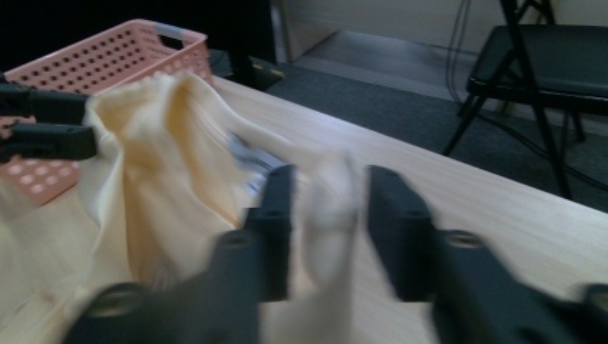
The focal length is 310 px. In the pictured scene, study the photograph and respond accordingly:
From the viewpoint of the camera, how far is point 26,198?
0.363 meters

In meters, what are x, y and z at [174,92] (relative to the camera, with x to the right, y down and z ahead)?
(-0.087, -0.053, 0.210)

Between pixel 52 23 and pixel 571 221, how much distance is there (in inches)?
37.28

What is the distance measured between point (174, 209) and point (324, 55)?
1.604 meters

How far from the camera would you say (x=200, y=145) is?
211mm

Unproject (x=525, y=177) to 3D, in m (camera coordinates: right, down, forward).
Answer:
(0.733, 0.018, 1.022)

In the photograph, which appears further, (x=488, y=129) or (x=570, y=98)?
(x=488, y=129)

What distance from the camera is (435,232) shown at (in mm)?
75

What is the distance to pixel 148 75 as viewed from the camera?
377mm

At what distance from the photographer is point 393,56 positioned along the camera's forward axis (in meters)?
1.421

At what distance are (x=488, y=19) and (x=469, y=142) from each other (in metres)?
0.429

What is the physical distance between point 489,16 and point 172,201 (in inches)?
49.37

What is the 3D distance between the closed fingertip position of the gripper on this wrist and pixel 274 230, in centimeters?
4.0

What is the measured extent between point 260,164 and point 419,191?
170 mm

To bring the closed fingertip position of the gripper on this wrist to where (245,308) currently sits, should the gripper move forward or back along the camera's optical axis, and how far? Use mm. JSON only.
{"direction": "back", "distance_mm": 58}

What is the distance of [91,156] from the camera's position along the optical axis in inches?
7.63

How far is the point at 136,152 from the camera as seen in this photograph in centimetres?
19.5

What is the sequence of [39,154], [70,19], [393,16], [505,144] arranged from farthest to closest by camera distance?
1. [393,16]
2. [505,144]
3. [70,19]
4. [39,154]

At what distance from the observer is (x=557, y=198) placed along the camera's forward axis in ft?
0.855

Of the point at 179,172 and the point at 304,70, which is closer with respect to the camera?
the point at 179,172

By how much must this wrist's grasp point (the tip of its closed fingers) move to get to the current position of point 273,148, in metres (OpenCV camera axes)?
(-0.026, -0.020, 0.068)

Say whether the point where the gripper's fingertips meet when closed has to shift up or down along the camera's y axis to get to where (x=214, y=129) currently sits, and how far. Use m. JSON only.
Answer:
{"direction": "up", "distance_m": 0.035}

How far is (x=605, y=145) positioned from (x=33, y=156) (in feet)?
4.882

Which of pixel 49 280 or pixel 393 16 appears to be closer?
pixel 49 280

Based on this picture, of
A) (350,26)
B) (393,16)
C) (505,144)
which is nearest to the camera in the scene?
(505,144)

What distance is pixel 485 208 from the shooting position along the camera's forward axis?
0.264 metres

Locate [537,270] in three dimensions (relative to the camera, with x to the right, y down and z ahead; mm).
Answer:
(168, 71, 223)
